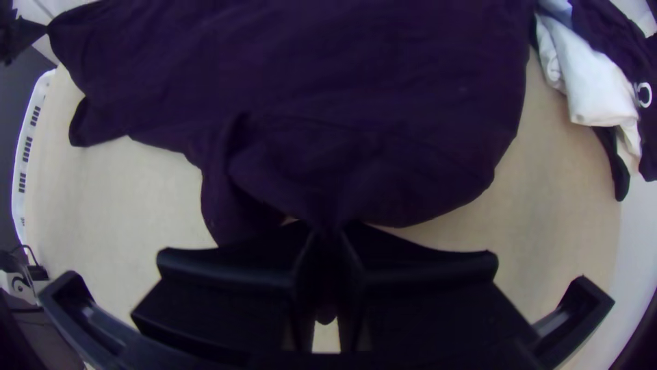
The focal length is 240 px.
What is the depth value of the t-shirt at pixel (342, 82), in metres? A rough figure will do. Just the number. 0.17
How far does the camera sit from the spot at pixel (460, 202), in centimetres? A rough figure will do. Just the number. 14
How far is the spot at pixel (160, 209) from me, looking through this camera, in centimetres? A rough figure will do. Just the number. 15
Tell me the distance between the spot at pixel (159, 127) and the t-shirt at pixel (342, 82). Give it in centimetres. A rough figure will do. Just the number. 16
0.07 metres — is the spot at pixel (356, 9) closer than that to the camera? Nope
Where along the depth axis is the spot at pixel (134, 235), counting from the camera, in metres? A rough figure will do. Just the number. 0.15
